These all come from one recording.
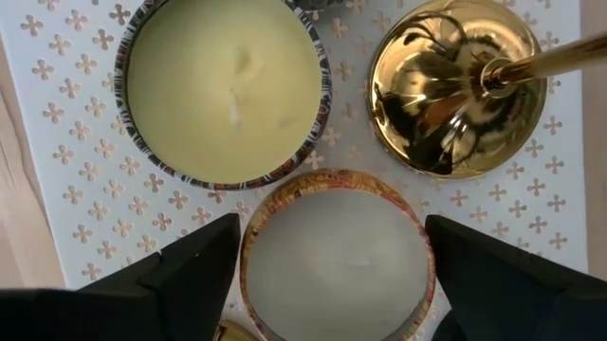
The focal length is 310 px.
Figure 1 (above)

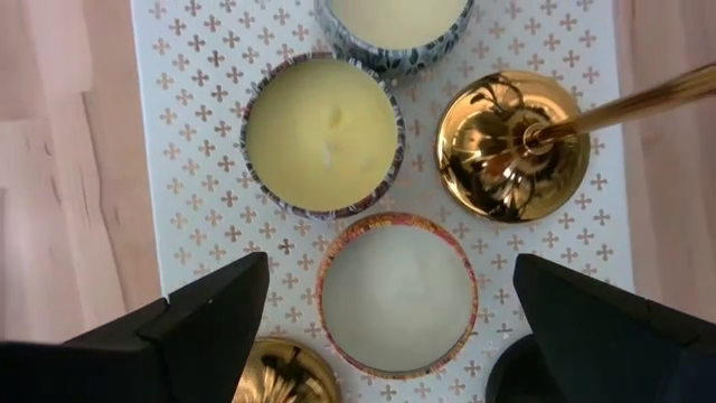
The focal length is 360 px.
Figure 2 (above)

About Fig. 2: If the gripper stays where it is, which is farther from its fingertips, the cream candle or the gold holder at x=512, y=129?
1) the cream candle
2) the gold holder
2) the gold holder
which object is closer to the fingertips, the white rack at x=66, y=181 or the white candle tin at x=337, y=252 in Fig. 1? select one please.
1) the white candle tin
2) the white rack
1) the white candle tin
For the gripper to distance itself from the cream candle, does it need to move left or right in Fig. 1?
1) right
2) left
1) right
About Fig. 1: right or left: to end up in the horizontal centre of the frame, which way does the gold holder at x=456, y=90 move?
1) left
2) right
1) left
